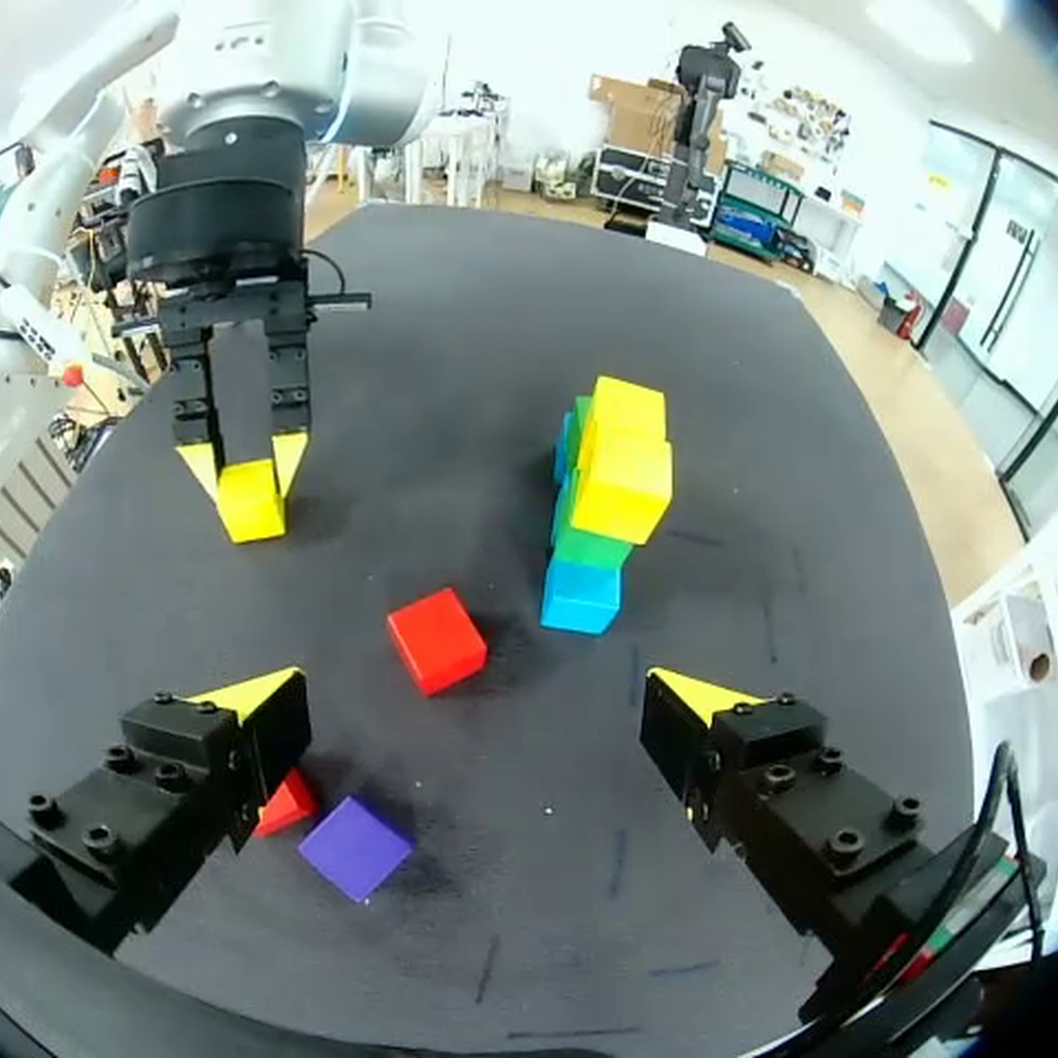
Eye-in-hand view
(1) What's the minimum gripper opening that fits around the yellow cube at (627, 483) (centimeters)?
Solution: 3.2
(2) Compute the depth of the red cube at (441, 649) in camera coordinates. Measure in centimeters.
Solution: 17.4
